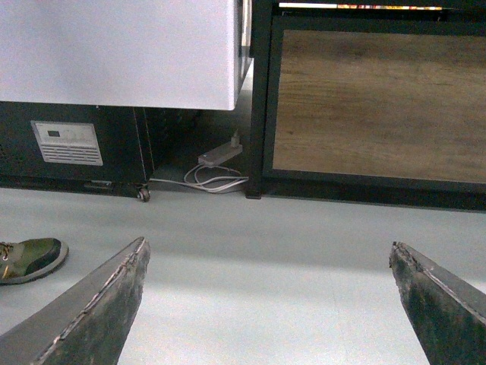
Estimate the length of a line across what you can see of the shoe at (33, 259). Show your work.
Actual size ≈ 10.1 cm
Opposite edges: (31, 239), (35, 279)
Size in the image = √((35 − 31)² + (279 − 239)²) = 40 px
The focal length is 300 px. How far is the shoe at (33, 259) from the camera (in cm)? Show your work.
Depth = focal length × actual size / size in the image = 300 × 10.1 / 40 = 75.8 cm
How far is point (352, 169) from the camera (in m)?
0.931
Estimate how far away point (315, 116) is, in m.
0.850
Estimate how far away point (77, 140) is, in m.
0.920
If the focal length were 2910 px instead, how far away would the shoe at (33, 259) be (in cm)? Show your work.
Depth = focal length × actual size / size in the image = 2910 × 10.1 / 40 = 734.8 cm
